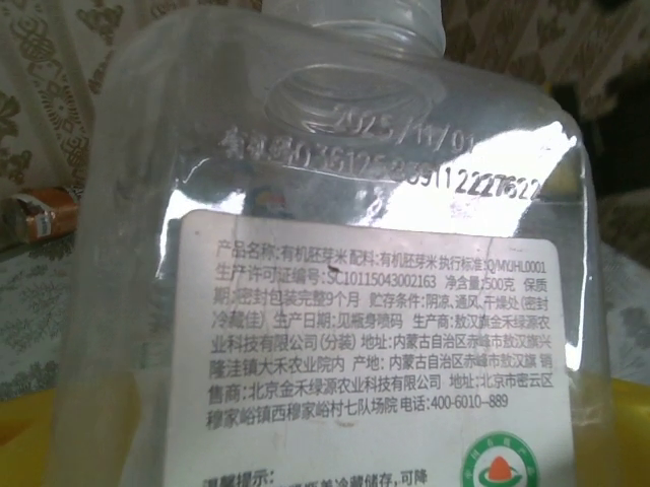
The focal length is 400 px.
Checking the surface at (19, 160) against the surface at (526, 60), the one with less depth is the surface at (19, 160).
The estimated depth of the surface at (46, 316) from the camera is 0.43 m.
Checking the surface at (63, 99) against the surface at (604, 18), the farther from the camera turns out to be the surface at (604, 18).
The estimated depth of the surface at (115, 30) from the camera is 0.44 m.
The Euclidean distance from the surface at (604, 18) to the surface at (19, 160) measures 0.80 m.
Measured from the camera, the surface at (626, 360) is 0.50 m away.
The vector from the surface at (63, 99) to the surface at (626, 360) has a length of 0.75 m.
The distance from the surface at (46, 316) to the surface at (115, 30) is 0.33 m.
